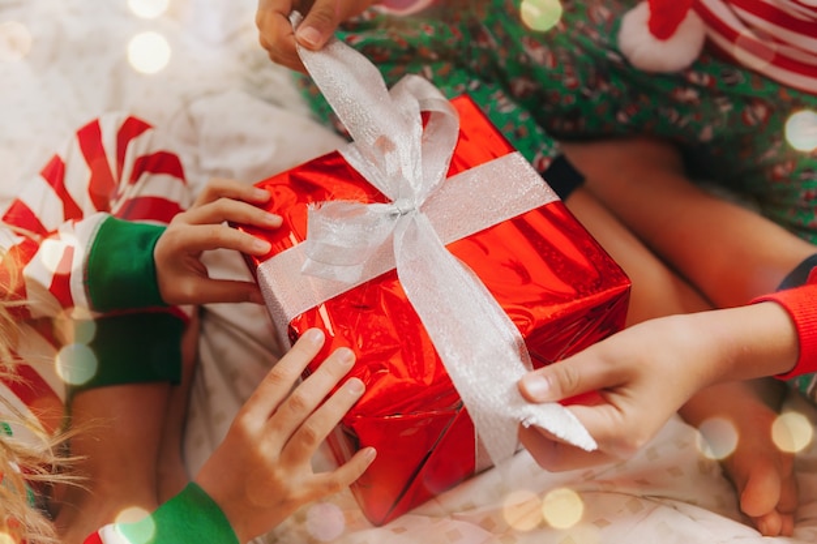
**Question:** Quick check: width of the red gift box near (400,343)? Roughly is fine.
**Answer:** around 218mm

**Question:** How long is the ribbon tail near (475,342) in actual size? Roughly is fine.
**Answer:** around 179mm

